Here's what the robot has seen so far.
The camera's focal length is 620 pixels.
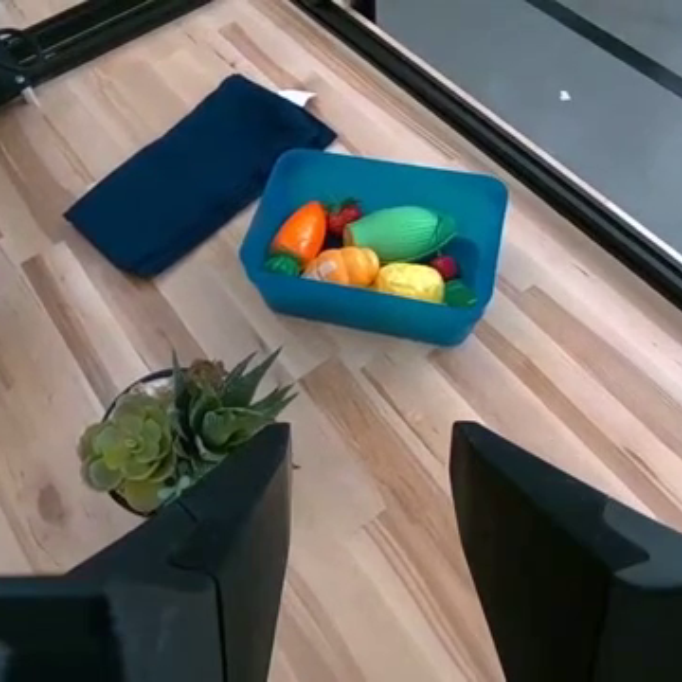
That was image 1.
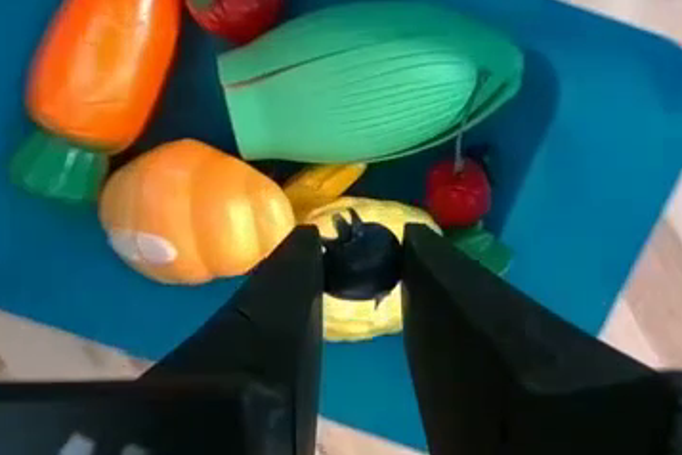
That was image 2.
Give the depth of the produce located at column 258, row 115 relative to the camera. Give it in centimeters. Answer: 17.8 centimeters.
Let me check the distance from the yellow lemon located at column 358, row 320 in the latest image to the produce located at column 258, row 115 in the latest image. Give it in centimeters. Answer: 6.7 centimeters.
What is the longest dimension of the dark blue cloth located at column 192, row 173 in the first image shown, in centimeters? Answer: 23.3 centimeters.
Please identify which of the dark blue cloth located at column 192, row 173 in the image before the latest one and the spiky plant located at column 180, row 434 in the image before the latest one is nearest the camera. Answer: The spiky plant.
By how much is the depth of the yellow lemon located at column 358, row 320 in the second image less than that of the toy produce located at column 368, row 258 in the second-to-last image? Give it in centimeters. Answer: 28.8 centimeters.
